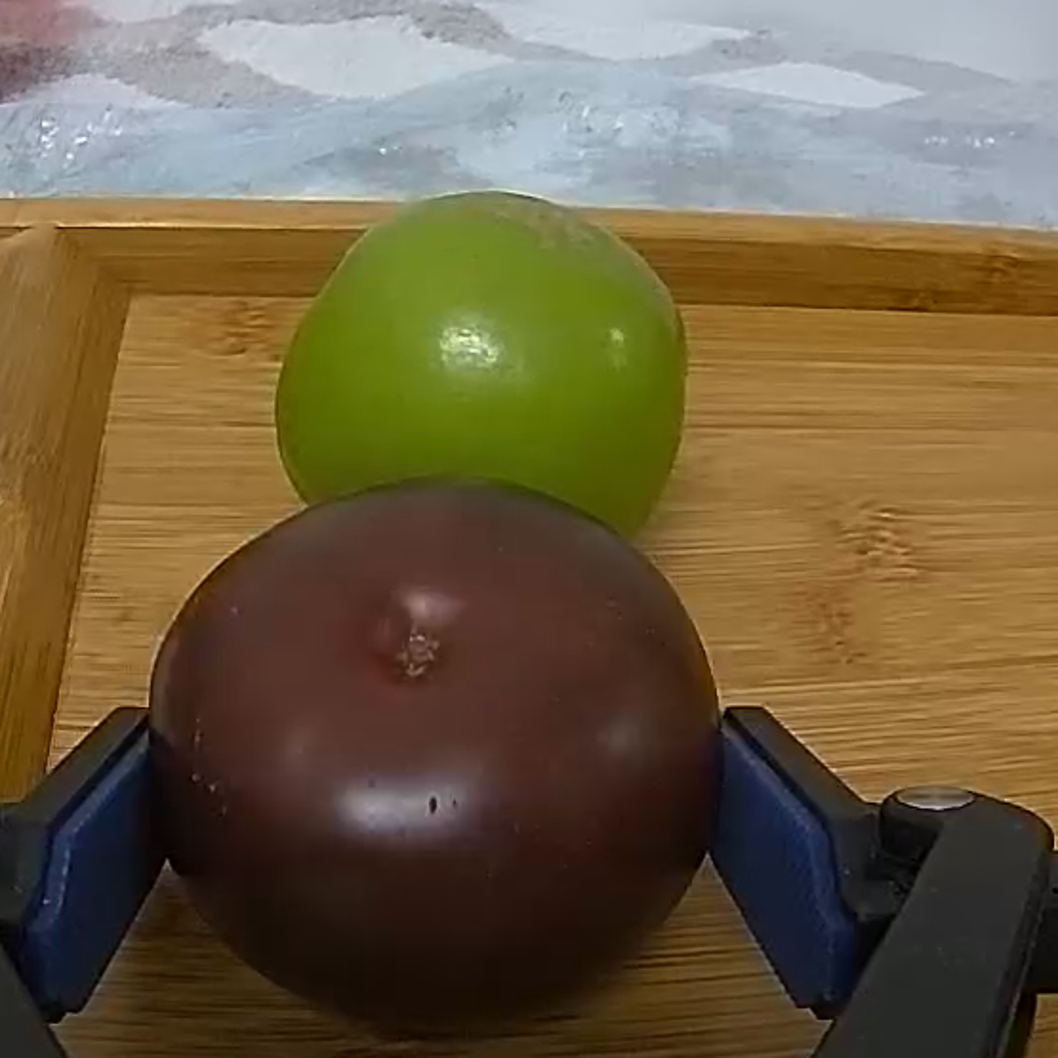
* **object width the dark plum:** 2 inches.
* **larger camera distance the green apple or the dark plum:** The green apple.
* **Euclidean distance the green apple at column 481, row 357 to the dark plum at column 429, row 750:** 3 inches.
